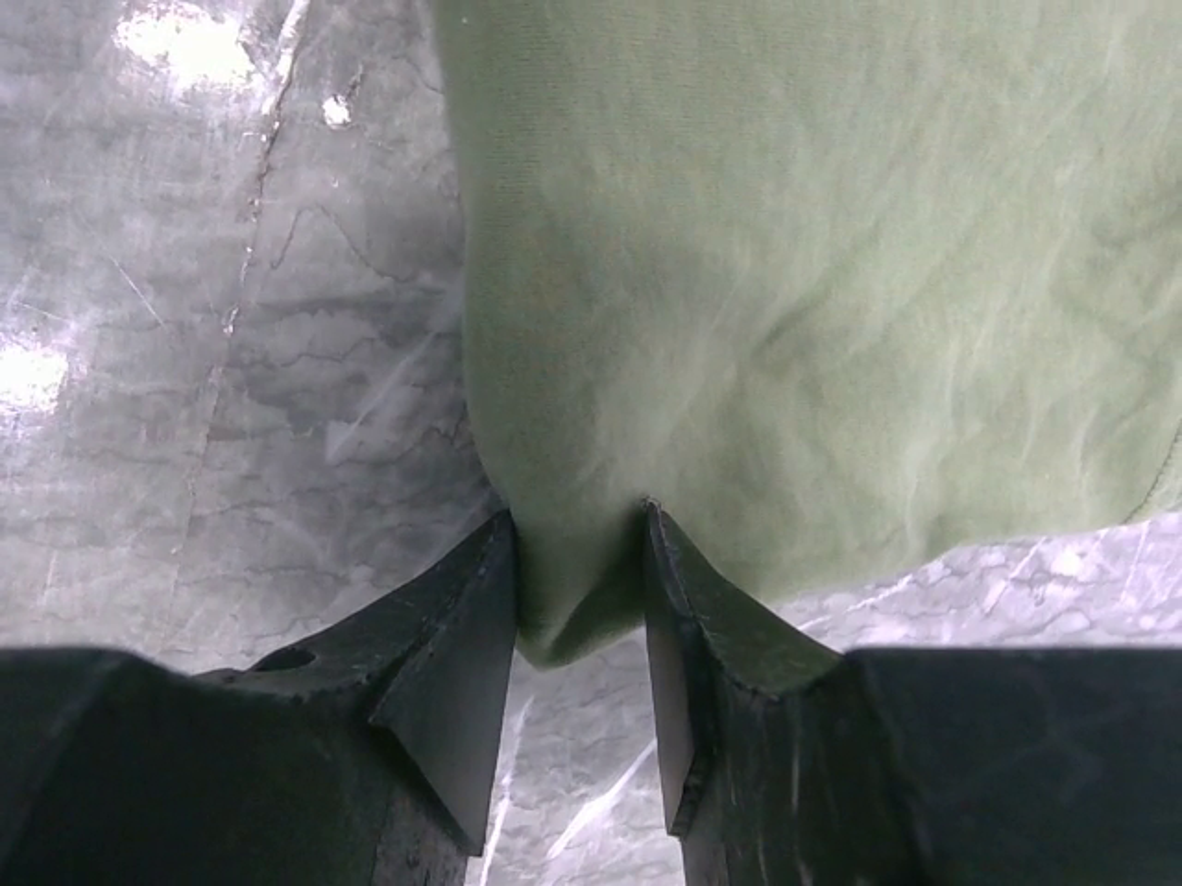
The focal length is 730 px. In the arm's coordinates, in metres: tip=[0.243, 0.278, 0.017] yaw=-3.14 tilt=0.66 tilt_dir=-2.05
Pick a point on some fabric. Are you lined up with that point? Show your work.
Fabric: pixel (795, 240)
Spot straight below the gripper: (579, 529)
Offset right in the image: about 0.046 m
Offset up in the image: about 0.056 m
Image right, in the arm's axes = (cos(yaw), sin(yaw)) = (cos(-3.14), sin(-3.14)) = (-1.000, -0.002)
Image up, in the arm's axes = (-sin(yaw), cos(yaw)) = (0.002, -1.000)
Move = offset right * image right + offset up * image up = 0.046 * (-1.000, -0.002) + 0.056 * (0.002, -1.000) = (-0.046, -0.056) m
Goal = tip + move = (0.243, 0.278) + (-0.046, -0.056) = (0.197, 0.222) m
Length of the move = sqrt((-0.046)^2 + (-0.056)^2) = 0.072 m
Lined up (within 0.02 m)? 0.072 >= 0.02, so no
